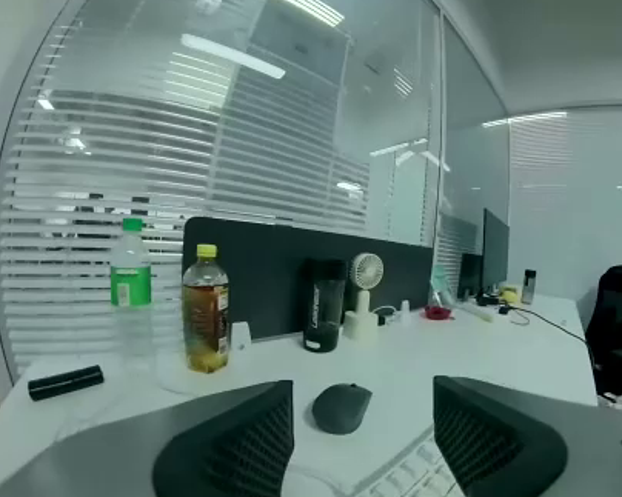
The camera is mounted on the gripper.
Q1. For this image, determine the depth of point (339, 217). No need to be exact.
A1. 649mm

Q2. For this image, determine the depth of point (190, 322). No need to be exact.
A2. 347mm

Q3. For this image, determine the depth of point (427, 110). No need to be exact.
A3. 853mm

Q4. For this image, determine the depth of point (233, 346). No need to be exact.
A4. 437mm

